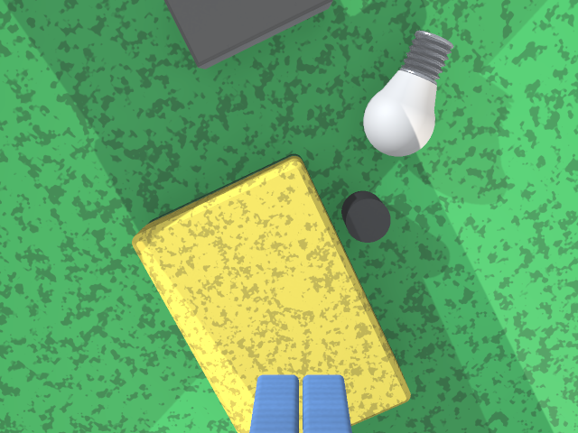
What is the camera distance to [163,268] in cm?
19.0

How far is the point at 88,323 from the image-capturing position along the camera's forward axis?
0.221 m

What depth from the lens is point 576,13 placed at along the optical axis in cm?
19.7

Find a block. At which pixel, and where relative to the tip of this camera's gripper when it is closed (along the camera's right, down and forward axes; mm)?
[236, 23], offset (-19, -102, 49)

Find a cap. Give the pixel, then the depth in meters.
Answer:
(366, 216), 0.196 meters

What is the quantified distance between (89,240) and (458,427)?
0.541ft

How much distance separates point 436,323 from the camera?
0.729 feet

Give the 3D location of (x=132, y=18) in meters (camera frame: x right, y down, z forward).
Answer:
(-0.054, -0.068, 0.197)

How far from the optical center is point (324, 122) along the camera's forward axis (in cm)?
20.5

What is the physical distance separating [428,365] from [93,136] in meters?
0.155

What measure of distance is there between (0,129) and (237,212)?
92 mm

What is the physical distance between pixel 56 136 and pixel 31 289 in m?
0.059

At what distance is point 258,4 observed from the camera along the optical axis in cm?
17.7

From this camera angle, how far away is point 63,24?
197 millimetres

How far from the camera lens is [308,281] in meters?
0.192

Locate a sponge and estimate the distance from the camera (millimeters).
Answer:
[269,292], 192 millimeters

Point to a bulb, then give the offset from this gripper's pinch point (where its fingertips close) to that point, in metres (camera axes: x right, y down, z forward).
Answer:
(408,99), offset (0.036, -0.079, 0.053)

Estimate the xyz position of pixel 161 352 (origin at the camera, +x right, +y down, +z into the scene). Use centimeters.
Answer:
(-5.0, 5.3, 22.4)
